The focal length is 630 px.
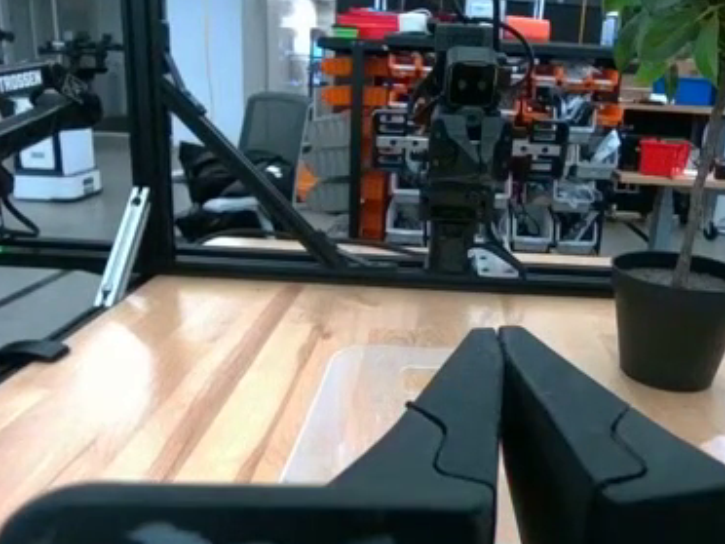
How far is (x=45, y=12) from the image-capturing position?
4.79m

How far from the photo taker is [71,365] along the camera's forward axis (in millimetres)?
566

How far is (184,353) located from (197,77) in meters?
4.79

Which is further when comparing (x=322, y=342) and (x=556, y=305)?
(x=556, y=305)

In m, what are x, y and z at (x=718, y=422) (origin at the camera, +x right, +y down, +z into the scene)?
(0.277, 0.117, 0.465)

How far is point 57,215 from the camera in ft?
12.66

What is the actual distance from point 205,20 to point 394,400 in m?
4.95

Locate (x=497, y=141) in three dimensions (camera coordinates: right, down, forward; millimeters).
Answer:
(123, -118, 556)

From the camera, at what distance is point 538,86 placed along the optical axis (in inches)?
84.05

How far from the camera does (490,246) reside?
2.585ft

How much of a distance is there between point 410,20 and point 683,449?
7.989 feet

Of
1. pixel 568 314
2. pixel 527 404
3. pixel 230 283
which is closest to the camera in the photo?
pixel 527 404

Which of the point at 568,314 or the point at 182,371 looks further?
the point at 568,314

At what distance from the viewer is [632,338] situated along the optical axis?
0.52 metres

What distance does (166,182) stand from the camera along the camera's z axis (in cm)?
76.9

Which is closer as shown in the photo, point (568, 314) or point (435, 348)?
point (435, 348)

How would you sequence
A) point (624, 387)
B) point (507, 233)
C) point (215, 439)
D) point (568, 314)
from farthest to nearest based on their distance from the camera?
point (507, 233) > point (568, 314) > point (624, 387) > point (215, 439)

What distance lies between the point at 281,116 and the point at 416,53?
0.56 meters

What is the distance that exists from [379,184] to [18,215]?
190.4 centimetres

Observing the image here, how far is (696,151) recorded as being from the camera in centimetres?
239.8

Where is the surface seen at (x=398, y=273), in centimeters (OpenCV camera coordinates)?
(4.6, 0.2, 76.1)

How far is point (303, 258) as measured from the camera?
808 mm

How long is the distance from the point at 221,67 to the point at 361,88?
2.72 meters
